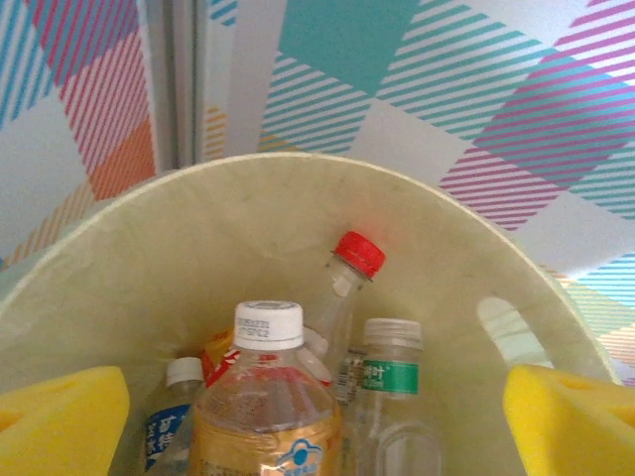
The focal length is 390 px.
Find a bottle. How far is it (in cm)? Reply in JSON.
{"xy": [398, 438], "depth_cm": 23.0}
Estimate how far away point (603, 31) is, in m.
0.228
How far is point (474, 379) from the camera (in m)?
0.243
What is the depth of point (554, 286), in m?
0.192
